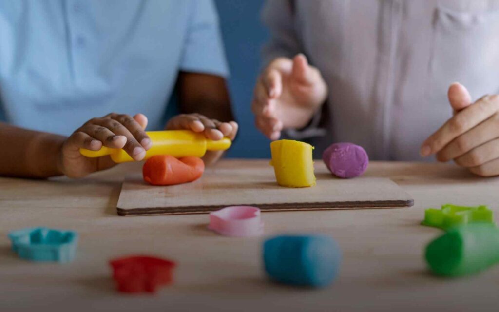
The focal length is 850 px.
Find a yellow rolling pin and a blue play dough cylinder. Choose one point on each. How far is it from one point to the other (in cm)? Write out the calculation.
Yellow rolling pin: pixel (166, 146), depth ≈ 112.0 cm
Blue play dough cylinder: pixel (302, 259), depth ≈ 73.3 cm
Offset in the image plane ≈ 18.4 cm
Depth offset = 112.0 - 73.3 = 38.7 cm
Distance = √(offset in the image plane² + depth offset²) = √(18.4² + 38.7²) = 42.9 cm
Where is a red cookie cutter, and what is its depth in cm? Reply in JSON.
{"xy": [142, 273], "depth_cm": 73.8}
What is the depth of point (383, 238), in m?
0.86
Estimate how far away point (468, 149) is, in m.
1.13
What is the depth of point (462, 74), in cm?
142.4
